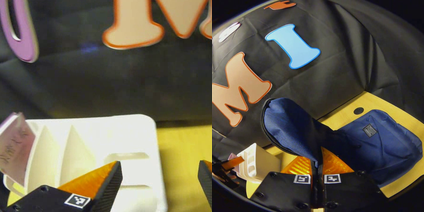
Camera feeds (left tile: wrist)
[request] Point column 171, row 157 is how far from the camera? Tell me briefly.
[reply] Looks like 364 mm.
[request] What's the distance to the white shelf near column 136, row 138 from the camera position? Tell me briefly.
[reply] The white shelf near column 136, row 138 sits about 290 mm away.
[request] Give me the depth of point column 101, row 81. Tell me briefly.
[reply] Around 362 mm.
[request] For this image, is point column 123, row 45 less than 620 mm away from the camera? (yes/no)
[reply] Yes
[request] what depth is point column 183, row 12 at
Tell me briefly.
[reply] Its depth is about 210 mm.
